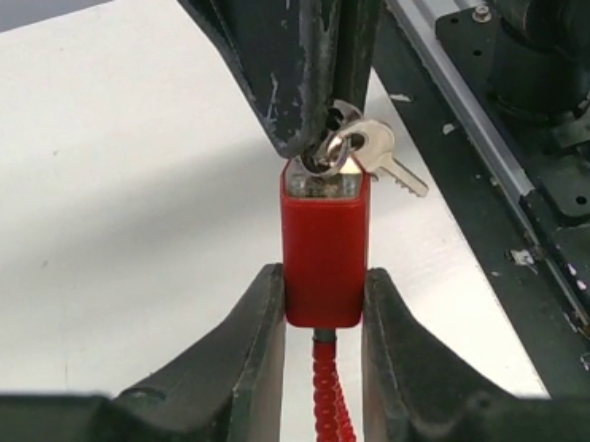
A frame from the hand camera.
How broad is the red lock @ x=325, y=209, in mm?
17 mm, roughly.
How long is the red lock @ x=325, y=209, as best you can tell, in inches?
1.2 in end to end.
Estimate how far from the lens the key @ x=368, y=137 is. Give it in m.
Close to 0.128 m.
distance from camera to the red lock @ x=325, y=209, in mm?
121 mm, roughly.
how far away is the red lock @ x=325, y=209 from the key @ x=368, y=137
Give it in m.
My estimate is 0.019 m.
